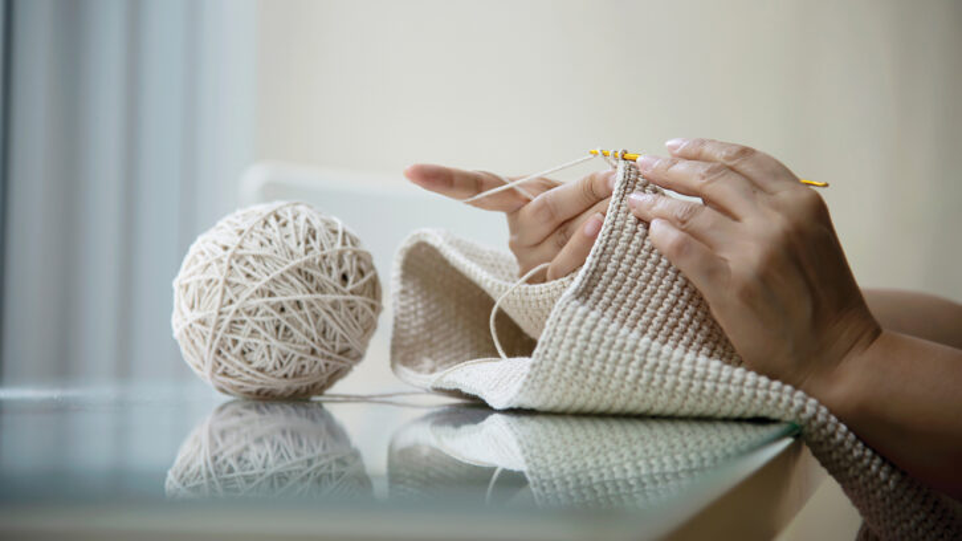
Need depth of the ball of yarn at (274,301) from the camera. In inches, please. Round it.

About 26 inches

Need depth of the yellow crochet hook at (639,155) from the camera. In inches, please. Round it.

About 26 inches

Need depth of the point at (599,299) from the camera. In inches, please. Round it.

About 22 inches

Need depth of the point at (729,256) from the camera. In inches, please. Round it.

About 23 inches

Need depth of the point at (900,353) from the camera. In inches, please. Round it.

About 23 inches

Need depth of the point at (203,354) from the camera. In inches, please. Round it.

About 26 inches

